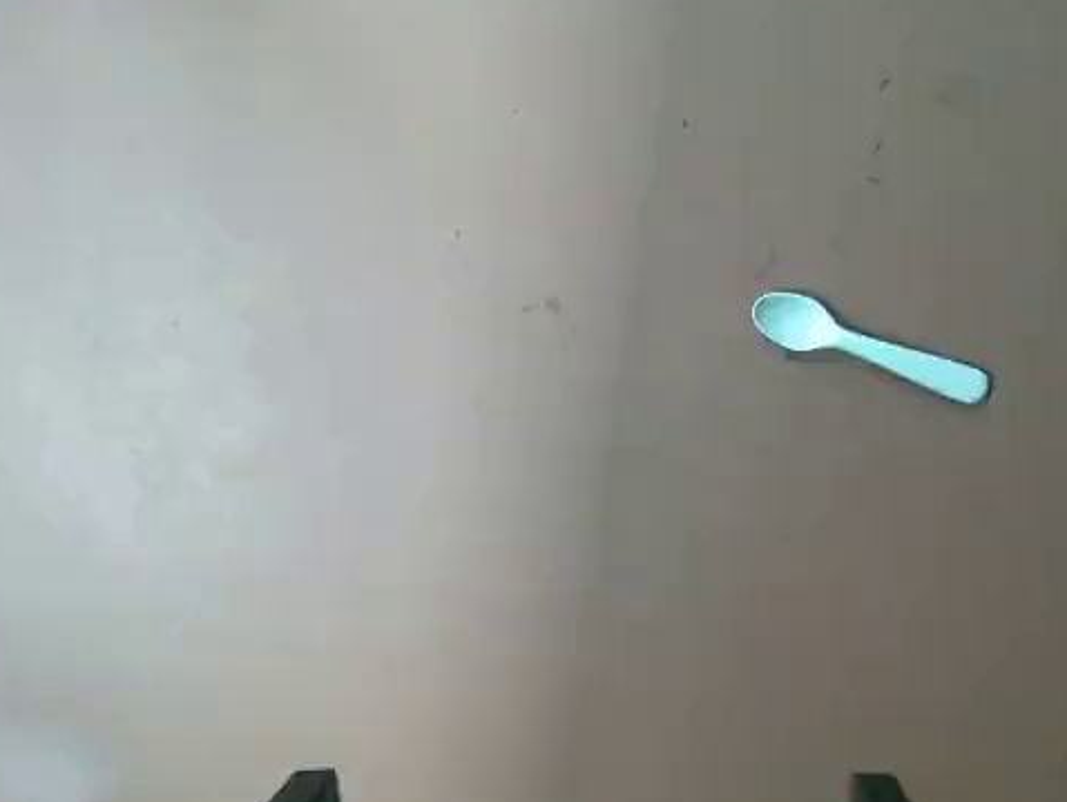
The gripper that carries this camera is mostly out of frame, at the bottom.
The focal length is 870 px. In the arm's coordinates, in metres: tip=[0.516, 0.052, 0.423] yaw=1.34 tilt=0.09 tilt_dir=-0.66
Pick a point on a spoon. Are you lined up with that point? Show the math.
Spoon: at (871, 351)
Going straight down, the gripper lands at: (664, 435)
Gap right in the picture ~ 0.130 m
Gap up in the picture ~ 0.053 m
Picture right, in the arm's axes = (cos(yaw), sin(yaw)) = (cos(1.34), sin(1.34)) = (0.229, 0.973)
Picture up, in the arm's axes = (-sin(yaw), cos(yaw)) = (-0.973, 0.229)
Move = gap right * picture right + gap up * picture up = 0.130 * (0.229, 0.973) + 0.053 * (-0.973, 0.229) = (-0.022, 0.139) m
Goal = tip + move = (0.516, 0.052) + (-0.022, 0.139) = (0.494, 0.191) m
Length of the move = sqrt((-0.022)**2 + 0.139**2) = 0.141 m
Lined up (within 0.02 m)? 0.141 >= 0.02, so no
